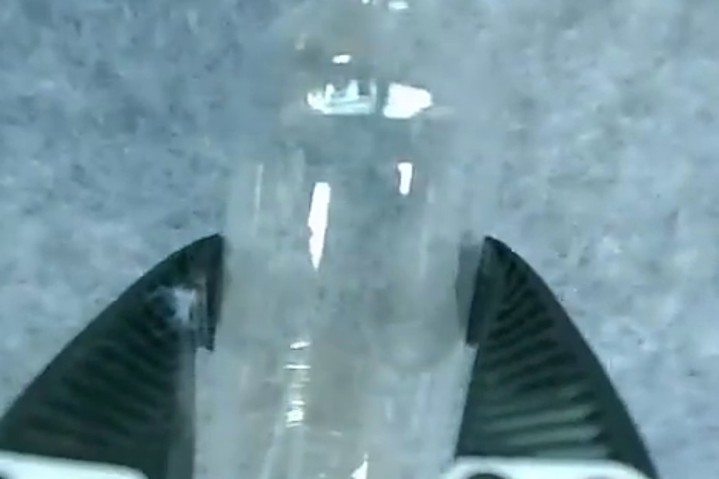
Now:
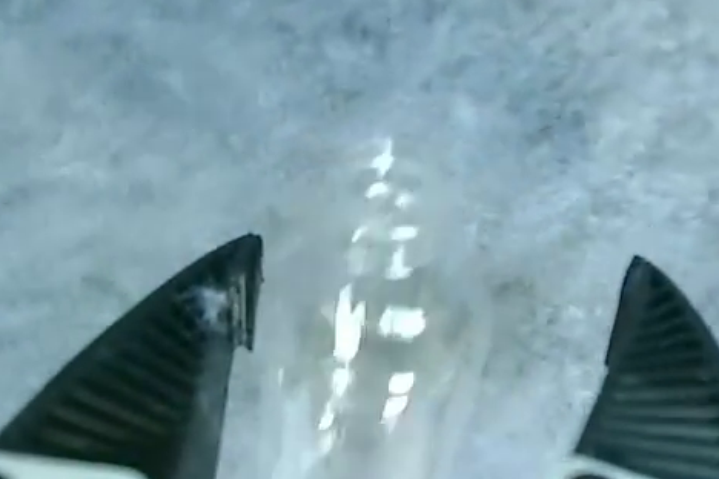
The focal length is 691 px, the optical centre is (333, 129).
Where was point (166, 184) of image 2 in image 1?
[157, 103]
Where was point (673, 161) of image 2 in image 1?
[704, 41]
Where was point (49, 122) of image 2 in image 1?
[23, 26]
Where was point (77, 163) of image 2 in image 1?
[52, 80]
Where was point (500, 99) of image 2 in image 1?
out of view
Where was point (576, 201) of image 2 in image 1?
[608, 96]
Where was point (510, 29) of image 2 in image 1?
out of view
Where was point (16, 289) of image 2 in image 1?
out of view
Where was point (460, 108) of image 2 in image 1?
out of view
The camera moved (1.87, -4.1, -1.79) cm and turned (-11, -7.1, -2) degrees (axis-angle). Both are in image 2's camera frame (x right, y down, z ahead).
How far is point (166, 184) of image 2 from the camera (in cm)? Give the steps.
In image 1: (157, 103)
Lens distortion: small
Corrected for the turn = (157, 103) rotated by (11, 7.1, 2) degrees = (246, -35)
Shift in y = -35 - 184 = -219 px
Pixels from centre = -35 - 129 = -164 px
Depth = (focal length · move down - pixels from centre · move ahead) / shift = (691 · (-4.1) - (-164) · (-1.79)) / (-219) = (-2833.1 - 293.56) / (-219) = -3126.66 / (-219) = 14.3 cm
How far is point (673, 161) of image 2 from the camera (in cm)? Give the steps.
In image 1: (704, 41)
Lens distortion: small
Corrected for the turn = (704, 41) rotated by (11, 7.1, 2) degrees = (849, -96)
Shift in y = -96 - 161 = -257 px
Pixels from centre = -96 - 129 = -225 px
Depth = (focal length · move down - pixels from centre · move ahead) / shift = (691 · (-4.1) - (-225) · (-1.79)) / (-257) = (-2833.1 - 402.75) / (-257) = -3235.85 / (-257) = 12.6 cm
